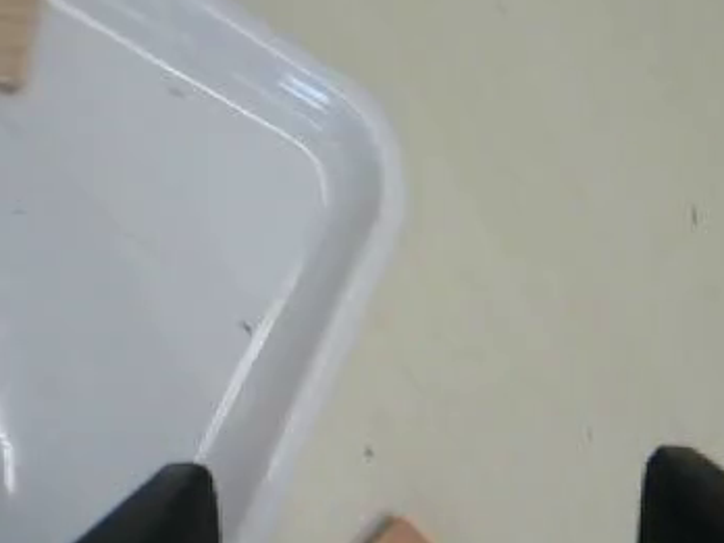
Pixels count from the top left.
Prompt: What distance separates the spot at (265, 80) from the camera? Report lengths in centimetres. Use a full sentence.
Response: From the viewpoint of this photo, the spot at (265, 80) is 26.0 centimetres away.

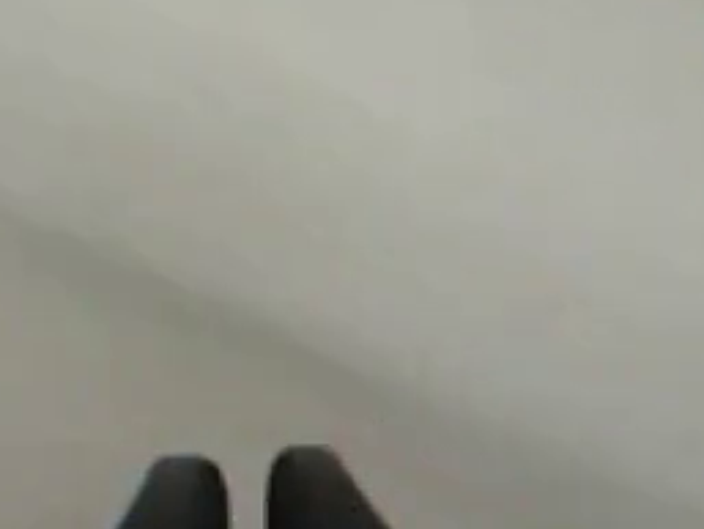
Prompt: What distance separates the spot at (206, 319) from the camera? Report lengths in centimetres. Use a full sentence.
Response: From the viewpoint of this photo, the spot at (206, 319) is 26.2 centimetres away.

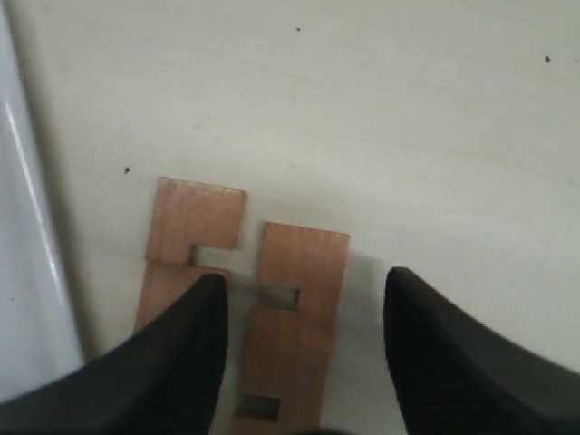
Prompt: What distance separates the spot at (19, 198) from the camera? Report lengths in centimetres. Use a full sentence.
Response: From the viewpoint of this photo, the spot at (19, 198) is 13.0 centimetres away.

